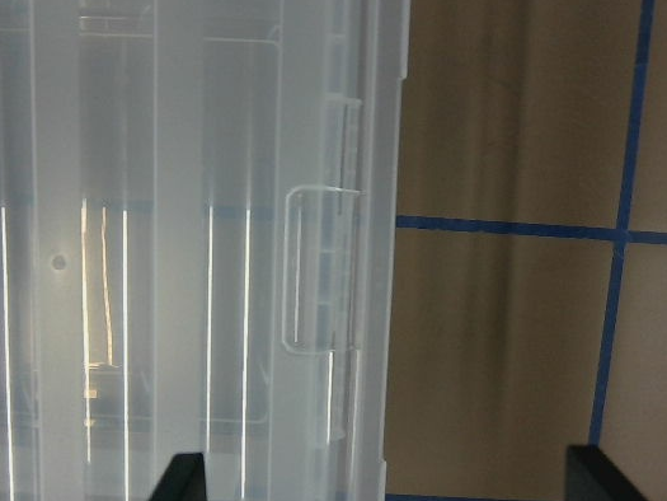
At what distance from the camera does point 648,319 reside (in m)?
0.489

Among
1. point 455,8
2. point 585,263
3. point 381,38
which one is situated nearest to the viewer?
point 381,38

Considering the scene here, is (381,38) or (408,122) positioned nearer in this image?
(381,38)

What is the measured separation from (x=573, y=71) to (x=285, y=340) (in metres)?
0.304

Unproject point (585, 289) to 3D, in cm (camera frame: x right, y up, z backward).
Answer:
(20.8, -3.2, -48.5)

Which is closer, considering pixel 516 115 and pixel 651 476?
pixel 516 115

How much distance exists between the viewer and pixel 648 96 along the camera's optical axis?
0.463 m

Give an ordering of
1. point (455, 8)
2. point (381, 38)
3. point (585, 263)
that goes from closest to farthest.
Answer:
point (381, 38) → point (455, 8) → point (585, 263)

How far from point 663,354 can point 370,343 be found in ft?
1.028

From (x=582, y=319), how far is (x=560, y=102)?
178 millimetres

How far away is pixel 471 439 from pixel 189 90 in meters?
0.361

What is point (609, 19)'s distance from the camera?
45.5 cm

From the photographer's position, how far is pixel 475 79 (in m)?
0.461

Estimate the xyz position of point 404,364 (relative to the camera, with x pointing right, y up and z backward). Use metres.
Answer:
(0.060, -0.096, -0.495)

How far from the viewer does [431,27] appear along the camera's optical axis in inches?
17.91

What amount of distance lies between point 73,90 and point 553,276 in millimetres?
390

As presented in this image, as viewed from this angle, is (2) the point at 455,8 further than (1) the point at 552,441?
No

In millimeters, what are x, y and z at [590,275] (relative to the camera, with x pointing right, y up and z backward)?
(211, -20, -484)

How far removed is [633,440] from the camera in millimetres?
504

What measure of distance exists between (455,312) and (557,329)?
0.087 m

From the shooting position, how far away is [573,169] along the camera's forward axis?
18.56 inches

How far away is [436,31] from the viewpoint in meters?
0.455

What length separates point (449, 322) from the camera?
49.0 centimetres
